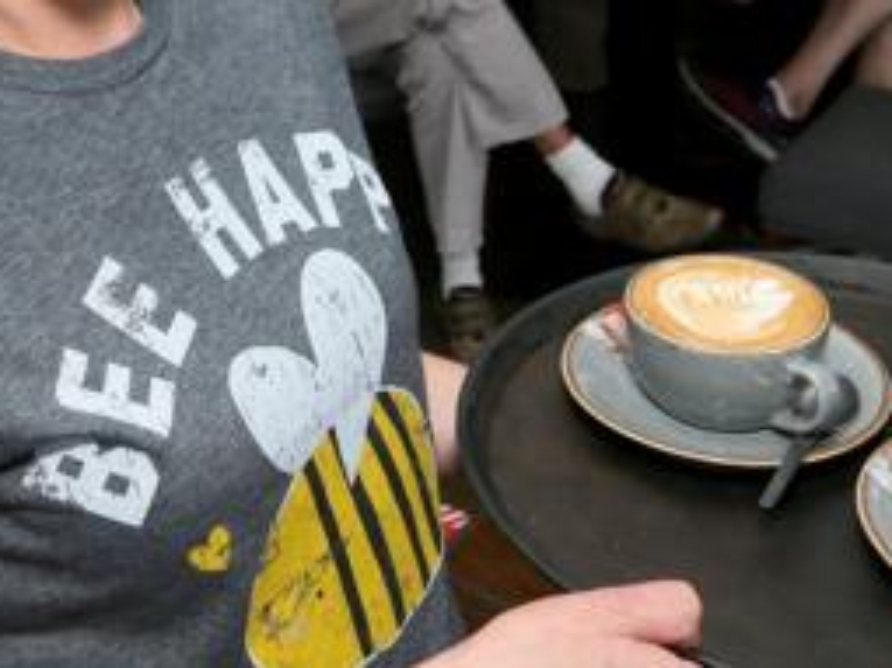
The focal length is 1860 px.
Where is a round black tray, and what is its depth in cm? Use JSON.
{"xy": [816, 540], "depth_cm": 82.2}
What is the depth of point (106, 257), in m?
0.715
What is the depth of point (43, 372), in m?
0.691
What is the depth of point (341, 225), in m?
0.804
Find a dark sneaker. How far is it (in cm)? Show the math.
Position in the image: (648, 218)
Endpoints: (578, 218), (718, 225)
Size in pixels = sqrt((718 - 578)^2 + (225 - 218)^2) = 140 px
Actual size ≈ 17.7 cm
Depth = focal length * actual size / size in pixels = 1860 * 17.7 / 140 = 235.2 cm
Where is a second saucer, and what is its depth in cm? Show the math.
Position in the image: (708, 445)
Endpoints: (564, 386), (890, 417)
Size in pixels = sqrt((890 - 564)^2 + (417 - 386)^2) = 327 px
Actual size ≈ 15.6 cm
Depth = focal length * actual size / size in pixels = 1860 * 15.6 / 327 = 88.7 cm
